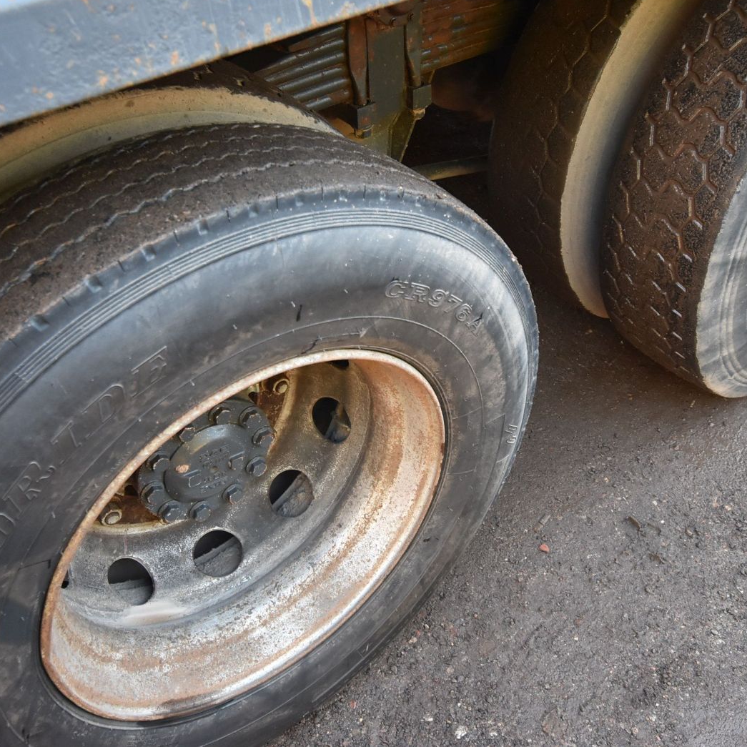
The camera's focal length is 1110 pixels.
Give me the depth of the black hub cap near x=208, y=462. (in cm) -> 126.3 cm
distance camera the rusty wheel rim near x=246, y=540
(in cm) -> 137.9 cm
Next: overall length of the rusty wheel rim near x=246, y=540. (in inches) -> 22.6 in
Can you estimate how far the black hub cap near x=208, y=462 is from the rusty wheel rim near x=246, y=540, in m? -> 0.166 m
